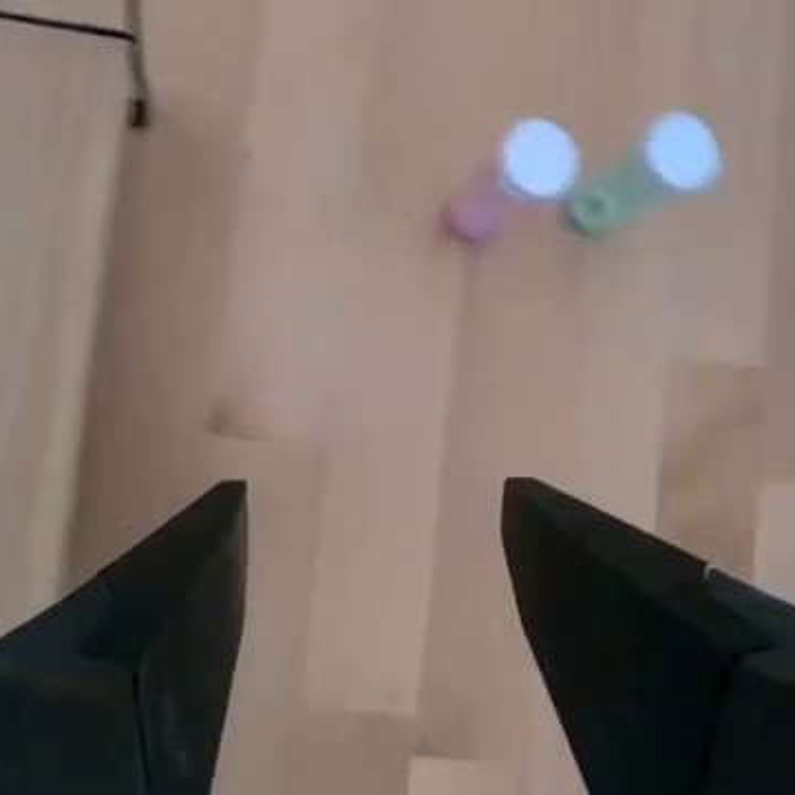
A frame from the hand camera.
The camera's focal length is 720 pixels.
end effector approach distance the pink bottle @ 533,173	6in.
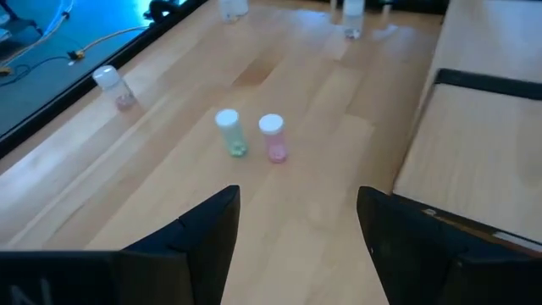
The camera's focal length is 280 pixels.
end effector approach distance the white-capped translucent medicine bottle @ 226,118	8in.
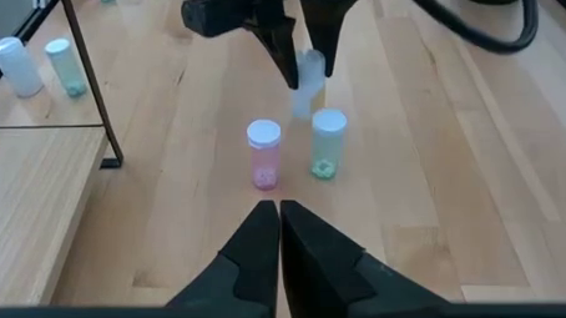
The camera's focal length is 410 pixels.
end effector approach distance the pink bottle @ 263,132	8in.
